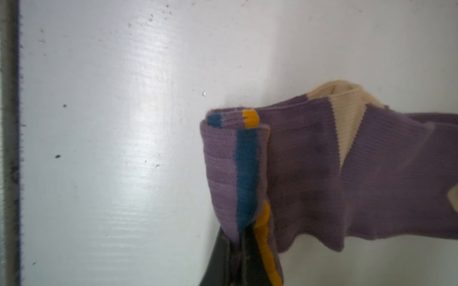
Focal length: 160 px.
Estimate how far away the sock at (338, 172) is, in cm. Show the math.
Actual span ≈ 10.8 cm
Endpoints: (318, 88), (353, 235)
Span in the image = √((353 − 318)² + (235 − 88)²) = 151 px
Depth = focal length × actual span / span in the image = 160 × 10.8 / 151 = 11.4 cm
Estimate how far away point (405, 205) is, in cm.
12.4
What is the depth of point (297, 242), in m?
0.126
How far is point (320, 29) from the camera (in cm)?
10.5
